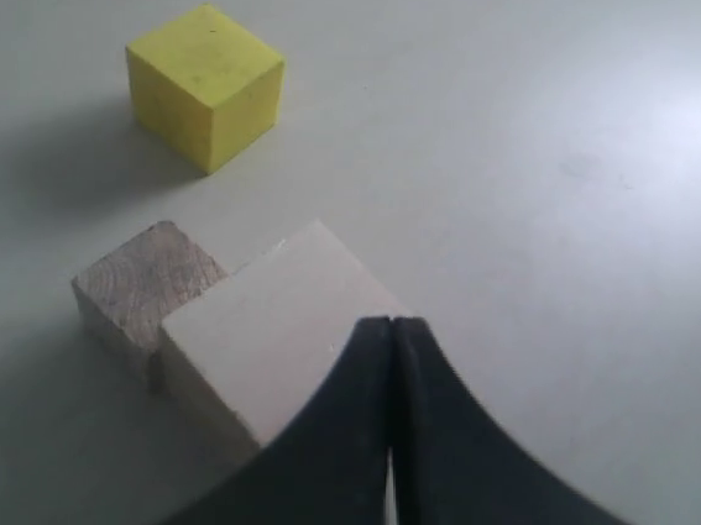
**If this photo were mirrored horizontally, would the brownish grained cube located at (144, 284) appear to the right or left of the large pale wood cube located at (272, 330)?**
Right

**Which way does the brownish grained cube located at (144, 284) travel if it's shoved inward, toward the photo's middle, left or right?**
Right

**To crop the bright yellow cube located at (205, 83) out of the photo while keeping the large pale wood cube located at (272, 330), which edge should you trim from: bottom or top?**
Top

